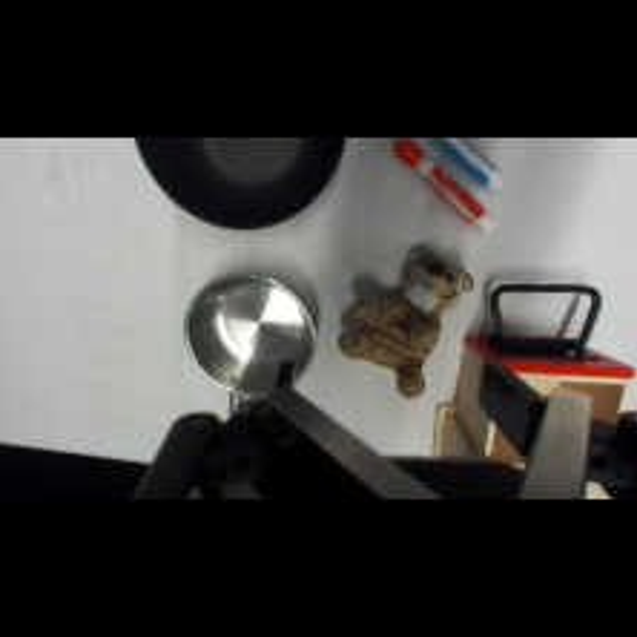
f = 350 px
Question: Need the closer of the tan box located at [549, 374] and the shiny silver cup located at [251, 328] to the camera.
Answer: The tan box

Question: Need the closer of the matte black bowl located at [242, 176] and the spot at pixel [27, 365] to the camera.
Answer: The matte black bowl located at [242, 176]

Question: I need to know: is the tiger located at [403, 319] over 0.1 meters from the camera? (yes/no)
Answer: Yes

Question: From the matte black bowl located at [242, 176], how far is the shiny silver cup located at [251, 328]? A rough figure will do.
Answer: 0.16 meters

Question: Distance of the spot at pixel [164, 225] from the lens? A rough figure will do.
Answer: 0.37 meters

Question: How far is the tan box located at [549, 374] located from the tiger located at [403, 319]? A rough figure will do.
Answer: 0.14 meters

Question: What's the depth of the spot at pixel [612, 325] in this frame? A rough figure will do.
Answer: 0.37 meters

